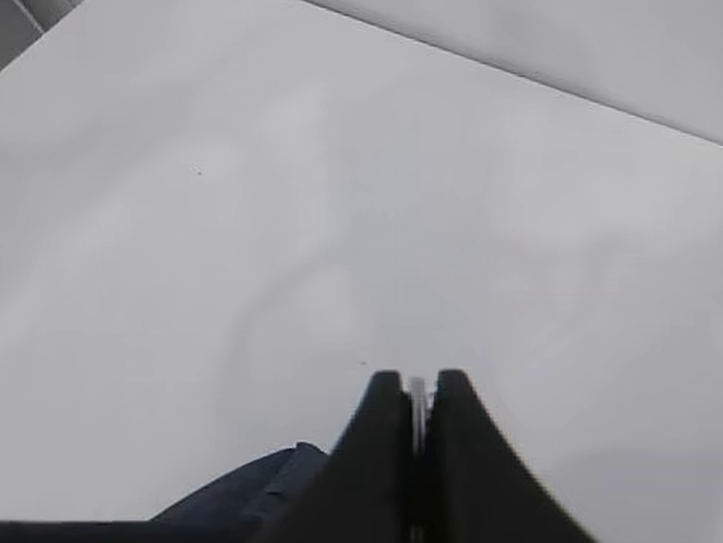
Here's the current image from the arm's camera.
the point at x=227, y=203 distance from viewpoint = 0.449 meters.
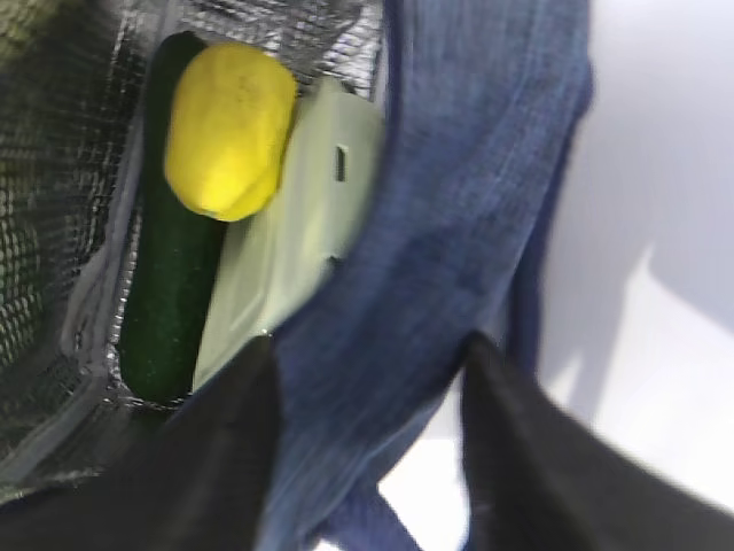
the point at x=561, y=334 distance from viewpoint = 0.170 meters.
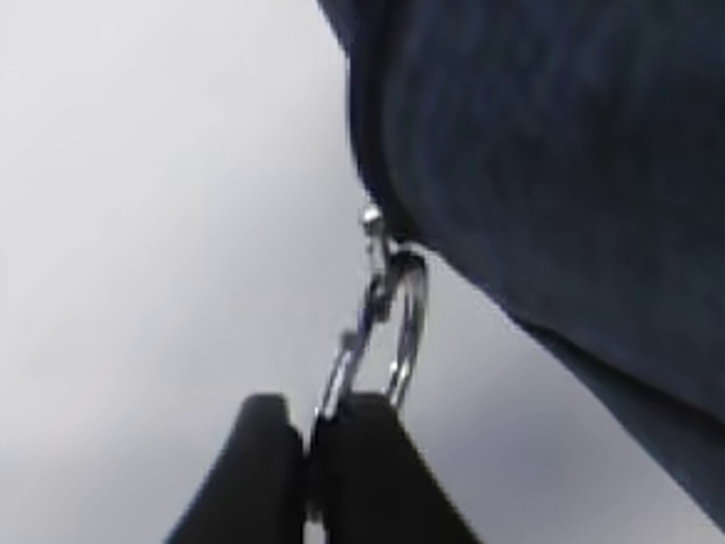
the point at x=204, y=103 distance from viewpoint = 0.317 meters.
